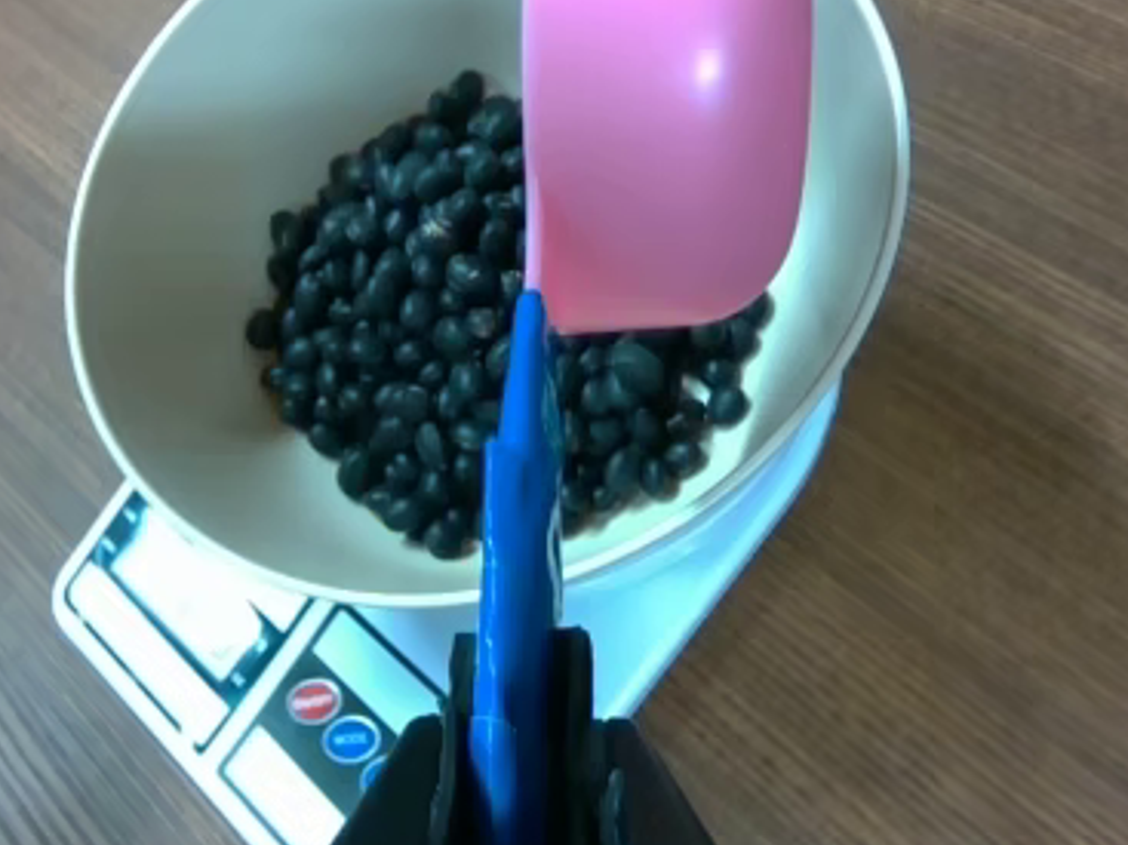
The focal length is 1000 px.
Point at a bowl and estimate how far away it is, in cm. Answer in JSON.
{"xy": [367, 1], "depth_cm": 24.1}
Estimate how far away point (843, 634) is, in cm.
24.0
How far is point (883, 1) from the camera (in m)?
0.296
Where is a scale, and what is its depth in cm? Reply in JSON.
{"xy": [278, 683], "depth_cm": 25.4}
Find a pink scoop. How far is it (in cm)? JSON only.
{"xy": [668, 7], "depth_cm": 11.5}
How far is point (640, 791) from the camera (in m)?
0.076
